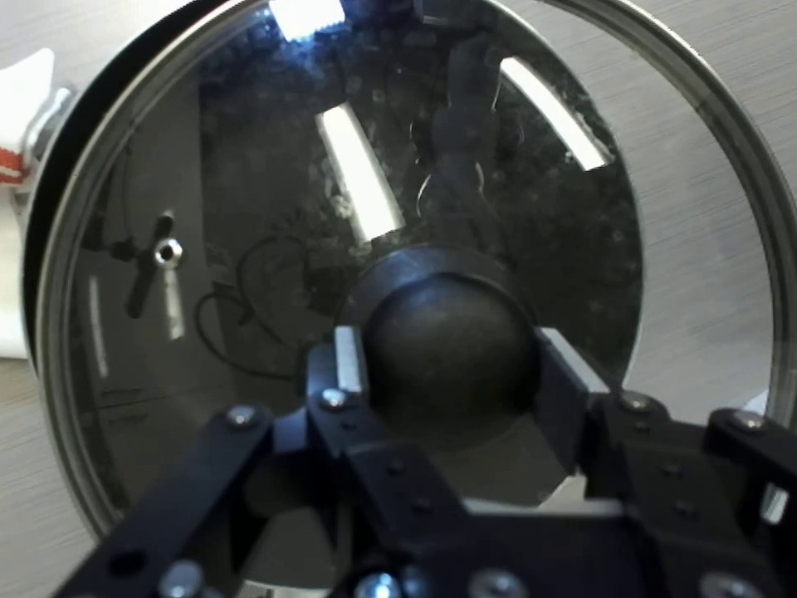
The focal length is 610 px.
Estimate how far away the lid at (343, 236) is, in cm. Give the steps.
Real size ≈ 23.1 cm
Edge pixels: (39, 284), (777, 169)
Apparent size = √((777 − 39)² + (284 − 169)²) = 747 px
Distance = focal length × real size / apparent size = 610 × 23.1 / 747 = 18.9 cm
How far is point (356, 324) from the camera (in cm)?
15.8
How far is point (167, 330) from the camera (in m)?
0.195
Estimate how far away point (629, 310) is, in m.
0.201
